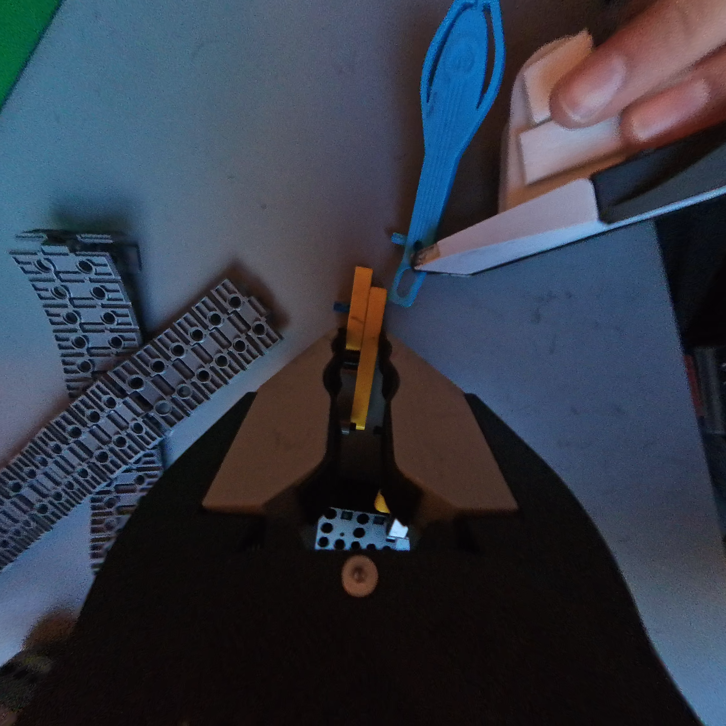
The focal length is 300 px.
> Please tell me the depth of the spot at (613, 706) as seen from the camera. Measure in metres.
The depth is 0.038 metres.
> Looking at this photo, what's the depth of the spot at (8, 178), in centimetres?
About 13.2 centimetres.
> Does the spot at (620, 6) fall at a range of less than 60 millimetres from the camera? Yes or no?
No.
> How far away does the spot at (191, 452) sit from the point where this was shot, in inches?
Roughly 3.0 inches from the viewpoint.
